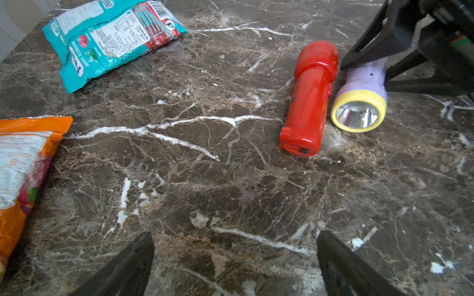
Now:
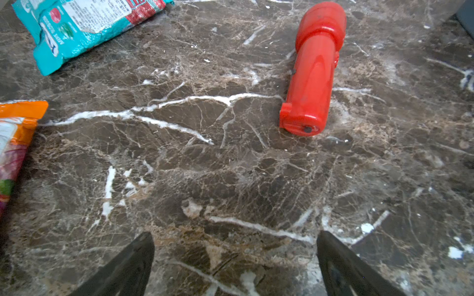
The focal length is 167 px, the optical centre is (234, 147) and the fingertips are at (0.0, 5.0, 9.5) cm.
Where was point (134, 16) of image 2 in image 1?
[152, 43]
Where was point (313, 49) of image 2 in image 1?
[309, 81]
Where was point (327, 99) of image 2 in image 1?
[321, 125]
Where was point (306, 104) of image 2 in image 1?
[303, 129]
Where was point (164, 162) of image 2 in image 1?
[175, 176]
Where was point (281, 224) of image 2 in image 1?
[280, 236]
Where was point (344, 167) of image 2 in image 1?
[337, 186]
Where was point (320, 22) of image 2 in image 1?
[315, 57]
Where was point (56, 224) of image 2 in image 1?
[75, 230]
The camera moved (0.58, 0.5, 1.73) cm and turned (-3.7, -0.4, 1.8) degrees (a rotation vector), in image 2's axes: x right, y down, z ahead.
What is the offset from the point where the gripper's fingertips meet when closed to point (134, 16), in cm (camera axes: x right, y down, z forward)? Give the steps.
In image 1: (152, 43)
Lens distortion: small
Without the rotation = (152, 43) rotated by (3.7, 0.4, -1.8) degrees = (146, 31)
Parallax in y = 31 − 16 = 15 px
Pixels from centre = 31 − 147 = -116 px
Depth = (focal length × move down − pixels from centre × move ahead) ÷ parallax = (167 × 0.5 − (-116) × 1.73) ÷ 15 = (83.5 − (-200.68)) ÷ 15 = 284.18 ÷ 15 = 18.9 cm
Right of the camera ≈ -11.4 cm
Down from the camera ≈ -14.0 cm
Offset = (right, down, depth) − fingertips = (-11.4, -14.0, 18.9) − (0.0, 5.0, 9.5) = (-11.4, -19.0, 9.4) cm
If I closed now, would that point be between the fingertips? no
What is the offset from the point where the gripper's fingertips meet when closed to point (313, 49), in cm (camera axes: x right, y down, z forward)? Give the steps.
In image 1: (309, 81)
Lens distortion: small, but non-square pixels can throw off triangulation
Depth ≈ 15.1 cm
Right of the camera ≈ 7.1 cm
Down from the camera ≈ -8.3 cm
Offset = (right, down, depth) − fingertips = (7.1, -8.3, 15.1) − (0.0, 5.0, 9.5) = (7.1, -13.3, 5.6) cm
If I closed now, would that point be between the fingertips? no
